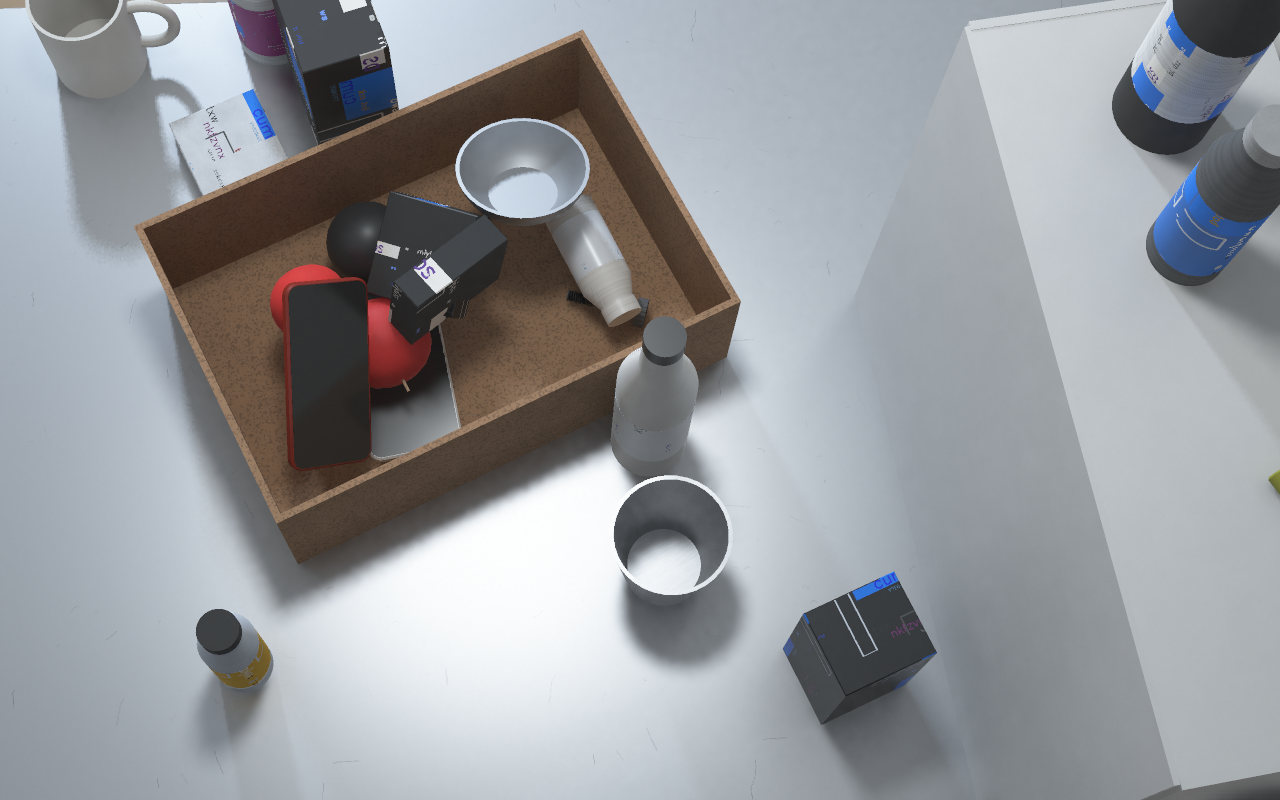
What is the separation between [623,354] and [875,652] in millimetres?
286

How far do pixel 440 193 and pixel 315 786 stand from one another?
0.493m

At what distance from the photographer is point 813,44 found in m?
1.606

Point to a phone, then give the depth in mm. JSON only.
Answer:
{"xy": [327, 372], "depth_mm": 1387}

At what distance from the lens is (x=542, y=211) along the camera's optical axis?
4.724 ft

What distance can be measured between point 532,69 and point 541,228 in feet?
0.447

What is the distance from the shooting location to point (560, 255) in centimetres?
152.7

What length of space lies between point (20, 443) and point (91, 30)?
369 mm

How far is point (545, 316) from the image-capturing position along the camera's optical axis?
1.509m

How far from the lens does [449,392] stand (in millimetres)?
1475

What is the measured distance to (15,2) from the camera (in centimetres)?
242.2

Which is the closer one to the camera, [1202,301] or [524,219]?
[1202,301]

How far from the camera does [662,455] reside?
1422 millimetres

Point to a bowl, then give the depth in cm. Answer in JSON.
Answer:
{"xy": [522, 171], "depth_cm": 146.3}

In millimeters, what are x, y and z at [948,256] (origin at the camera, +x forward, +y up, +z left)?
(1239, 96, -206)

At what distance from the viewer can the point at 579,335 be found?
1504 millimetres

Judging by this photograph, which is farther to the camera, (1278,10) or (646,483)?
(646,483)

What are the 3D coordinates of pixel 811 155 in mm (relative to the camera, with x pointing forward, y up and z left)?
(1571, 208, -146)

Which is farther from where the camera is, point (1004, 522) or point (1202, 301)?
point (1004, 522)
